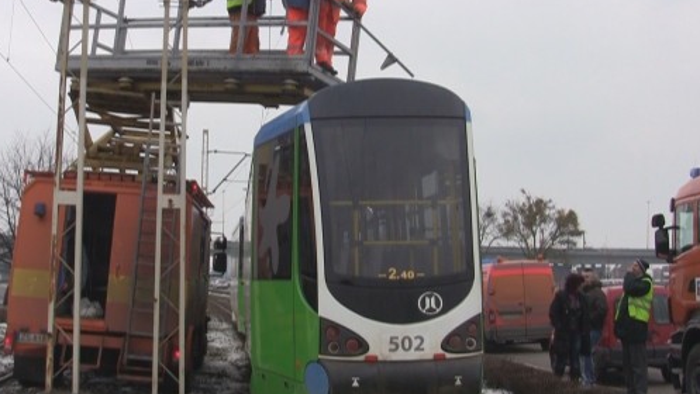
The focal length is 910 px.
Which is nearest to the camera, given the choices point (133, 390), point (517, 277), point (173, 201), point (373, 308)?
point (373, 308)

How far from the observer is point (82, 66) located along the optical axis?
36.7ft

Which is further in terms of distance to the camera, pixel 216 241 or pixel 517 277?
pixel 517 277

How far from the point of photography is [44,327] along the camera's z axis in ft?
39.6

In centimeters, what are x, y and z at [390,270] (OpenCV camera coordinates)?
(36, 65, 799)

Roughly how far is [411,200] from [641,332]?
17.3 ft

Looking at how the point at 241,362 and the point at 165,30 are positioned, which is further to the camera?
the point at 241,362

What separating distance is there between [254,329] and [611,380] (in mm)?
9422

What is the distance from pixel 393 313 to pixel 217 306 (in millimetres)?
47933

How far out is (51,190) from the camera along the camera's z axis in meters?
12.2

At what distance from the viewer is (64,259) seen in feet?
40.8

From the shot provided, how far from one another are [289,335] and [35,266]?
532 centimetres

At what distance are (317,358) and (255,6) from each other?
638 cm

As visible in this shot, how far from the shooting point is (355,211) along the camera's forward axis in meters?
8.11

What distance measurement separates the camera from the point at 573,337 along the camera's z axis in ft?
47.7

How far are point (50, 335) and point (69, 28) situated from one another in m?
3.94

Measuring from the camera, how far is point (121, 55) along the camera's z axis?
41.8ft

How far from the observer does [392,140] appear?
8302 millimetres

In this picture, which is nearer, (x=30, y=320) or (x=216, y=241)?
(x=30, y=320)

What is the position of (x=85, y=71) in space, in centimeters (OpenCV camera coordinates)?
(-330, -157, 1120)

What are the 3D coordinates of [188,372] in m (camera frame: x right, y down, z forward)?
(-2.35, 2.55, 13.10)

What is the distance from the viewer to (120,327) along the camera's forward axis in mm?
12048

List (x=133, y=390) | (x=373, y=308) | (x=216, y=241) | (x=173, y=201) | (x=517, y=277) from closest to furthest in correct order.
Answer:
(x=373, y=308) < (x=173, y=201) < (x=133, y=390) < (x=216, y=241) < (x=517, y=277)
